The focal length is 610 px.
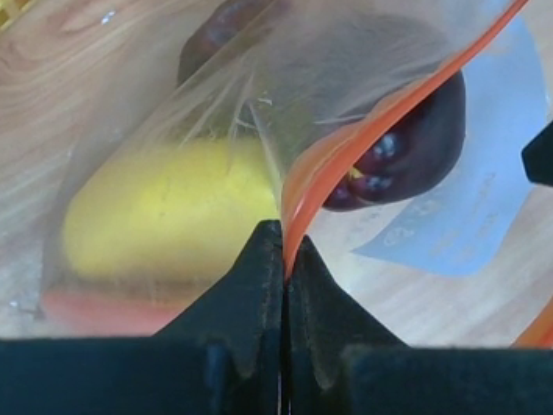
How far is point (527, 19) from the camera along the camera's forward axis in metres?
0.400

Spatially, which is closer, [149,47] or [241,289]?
[241,289]

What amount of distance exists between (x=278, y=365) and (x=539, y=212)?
37.6cm

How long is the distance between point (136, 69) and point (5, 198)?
10.3 centimetres

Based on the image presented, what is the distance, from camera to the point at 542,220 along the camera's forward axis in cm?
41.4

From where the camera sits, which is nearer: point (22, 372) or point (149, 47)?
point (22, 372)

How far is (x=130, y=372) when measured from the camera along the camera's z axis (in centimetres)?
3.4

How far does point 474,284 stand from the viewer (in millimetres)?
406

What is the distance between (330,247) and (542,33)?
20.7cm

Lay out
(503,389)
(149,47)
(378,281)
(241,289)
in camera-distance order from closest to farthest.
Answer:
(503,389)
(241,289)
(149,47)
(378,281)

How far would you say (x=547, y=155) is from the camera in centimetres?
17.9

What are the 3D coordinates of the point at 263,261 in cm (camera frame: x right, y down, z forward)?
(-0.3, 1.0, 12.0)

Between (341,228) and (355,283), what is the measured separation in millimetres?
37

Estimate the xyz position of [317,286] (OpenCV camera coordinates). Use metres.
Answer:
(0.007, 0.013, 0.106)

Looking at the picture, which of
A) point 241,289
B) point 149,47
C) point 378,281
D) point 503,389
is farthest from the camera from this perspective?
point 378,281

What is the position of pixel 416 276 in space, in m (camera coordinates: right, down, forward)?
(0.091, 0.045, 0.397)

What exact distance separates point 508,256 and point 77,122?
28.9 centimetres

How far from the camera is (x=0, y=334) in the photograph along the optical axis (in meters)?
0.347

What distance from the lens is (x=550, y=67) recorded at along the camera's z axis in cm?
40.7

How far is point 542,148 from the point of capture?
0.179 metres

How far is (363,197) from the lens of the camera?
0.234m

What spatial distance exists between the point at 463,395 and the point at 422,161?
20.0 cm

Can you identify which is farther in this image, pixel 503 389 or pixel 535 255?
pixel 535 255
